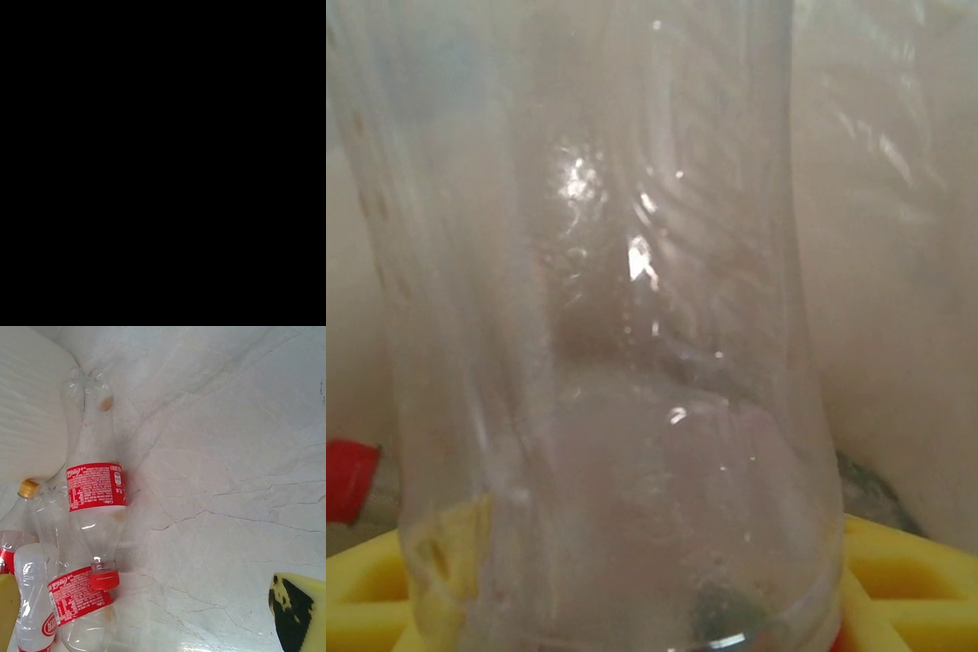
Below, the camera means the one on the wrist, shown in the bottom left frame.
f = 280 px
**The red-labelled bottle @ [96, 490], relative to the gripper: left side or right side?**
left

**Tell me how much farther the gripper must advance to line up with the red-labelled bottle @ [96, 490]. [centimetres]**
approximately 17.9cm

